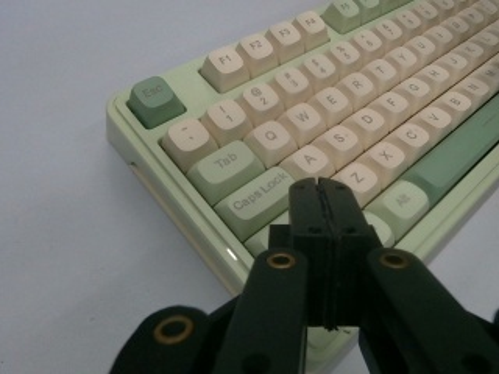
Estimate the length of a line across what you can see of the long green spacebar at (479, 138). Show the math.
Real size ≈ 1.7 cm
Endpoints: (466, 122), (489, 149)
Size in pixels = √((489 - 466)² + (149 - 122)²) = 35 px
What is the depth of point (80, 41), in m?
0.219
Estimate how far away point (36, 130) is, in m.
0.176
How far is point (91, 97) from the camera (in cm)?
19.2
